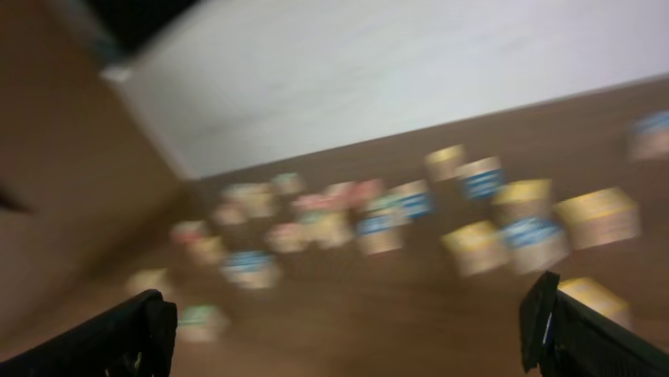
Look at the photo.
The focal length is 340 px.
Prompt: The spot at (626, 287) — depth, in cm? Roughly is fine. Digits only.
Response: 25

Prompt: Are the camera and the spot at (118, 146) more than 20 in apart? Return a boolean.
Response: True

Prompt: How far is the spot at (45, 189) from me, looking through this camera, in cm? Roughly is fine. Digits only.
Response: 82

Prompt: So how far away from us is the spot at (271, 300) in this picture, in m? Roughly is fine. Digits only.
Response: 0.42

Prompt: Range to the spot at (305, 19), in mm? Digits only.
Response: 629

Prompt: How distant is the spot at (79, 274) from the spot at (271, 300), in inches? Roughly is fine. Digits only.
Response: 27

